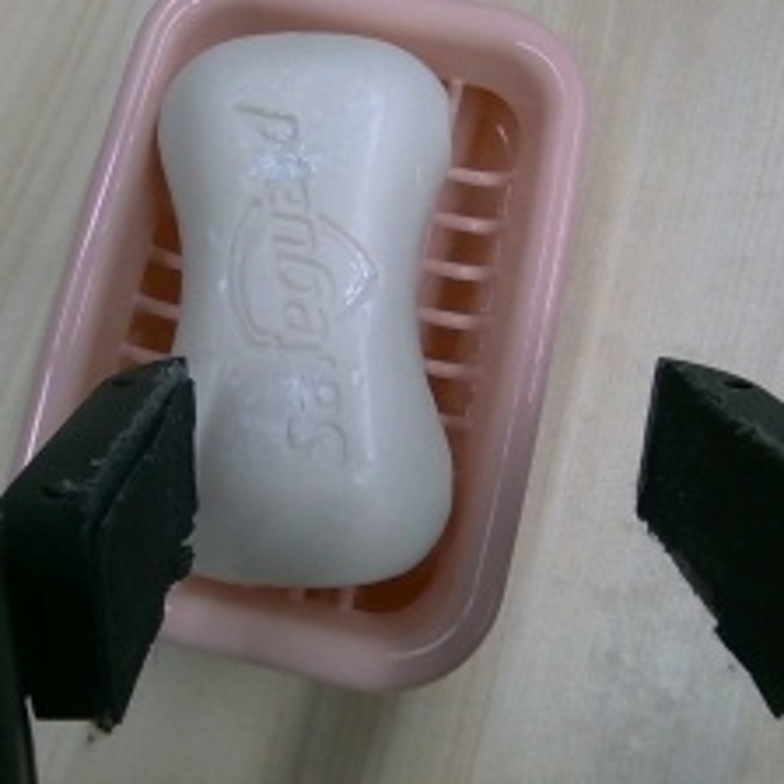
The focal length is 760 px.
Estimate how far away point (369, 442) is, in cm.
11.4
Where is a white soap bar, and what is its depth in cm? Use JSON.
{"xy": [306, 124], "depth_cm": 12.1}
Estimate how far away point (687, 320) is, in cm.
16.3
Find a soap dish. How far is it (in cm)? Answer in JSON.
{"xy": [383, 635], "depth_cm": 12.3}
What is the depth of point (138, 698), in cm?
15.3
